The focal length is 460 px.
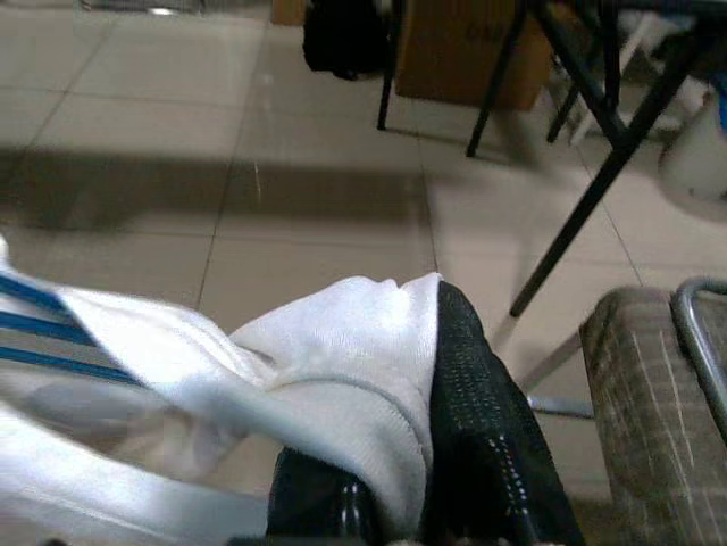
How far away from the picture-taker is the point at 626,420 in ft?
1.797

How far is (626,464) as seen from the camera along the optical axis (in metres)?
0.539

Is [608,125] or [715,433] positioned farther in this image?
[608,125]

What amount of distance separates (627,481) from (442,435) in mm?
612

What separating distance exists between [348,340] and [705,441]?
575 mm

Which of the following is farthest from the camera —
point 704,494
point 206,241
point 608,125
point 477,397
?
point 206,241

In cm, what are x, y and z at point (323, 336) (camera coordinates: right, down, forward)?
(-0.7, 1.3, 8.3)

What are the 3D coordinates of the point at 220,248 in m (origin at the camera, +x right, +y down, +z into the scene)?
(-0.344, -0.041, 1.106)

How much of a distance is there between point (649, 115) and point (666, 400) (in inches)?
15.87

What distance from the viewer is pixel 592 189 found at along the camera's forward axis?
2.512 ft

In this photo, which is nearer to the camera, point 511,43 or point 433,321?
point 433,321

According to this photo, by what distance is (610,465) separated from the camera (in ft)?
1.863

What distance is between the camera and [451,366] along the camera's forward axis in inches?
2.55

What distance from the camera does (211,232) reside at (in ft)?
3.718

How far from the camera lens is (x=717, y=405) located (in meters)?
0.493

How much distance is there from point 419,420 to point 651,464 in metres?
0.580

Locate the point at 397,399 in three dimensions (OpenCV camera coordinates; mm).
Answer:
(5, 18, 62)

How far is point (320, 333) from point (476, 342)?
2.9 centimetres

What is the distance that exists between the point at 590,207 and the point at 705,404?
38.3cm

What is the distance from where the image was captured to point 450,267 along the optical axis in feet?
3.724

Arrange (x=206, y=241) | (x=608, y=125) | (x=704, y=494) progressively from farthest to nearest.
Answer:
(x=206, y=241) > (x=608, y=125) > (x=704, y=494)

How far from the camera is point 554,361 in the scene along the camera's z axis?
0.759 m

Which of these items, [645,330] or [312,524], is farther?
[645,330]
